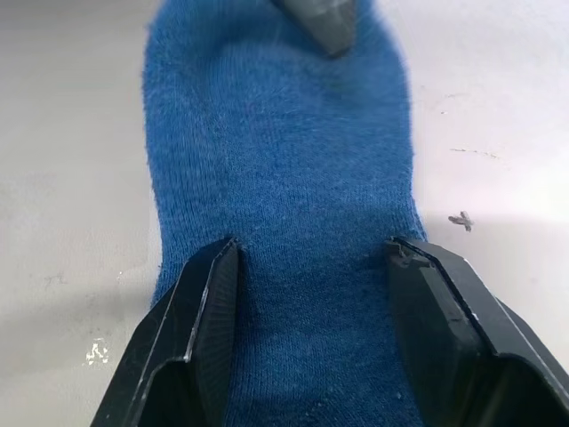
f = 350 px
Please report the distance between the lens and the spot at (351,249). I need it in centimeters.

9.8 centimeters.

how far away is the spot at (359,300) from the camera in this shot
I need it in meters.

0.095 meters.

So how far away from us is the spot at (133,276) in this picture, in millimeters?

100 millimeters.

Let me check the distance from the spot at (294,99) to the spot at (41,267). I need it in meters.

0.091 meters.

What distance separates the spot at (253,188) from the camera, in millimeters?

102 millimeters.

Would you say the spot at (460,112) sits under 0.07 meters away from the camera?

No.

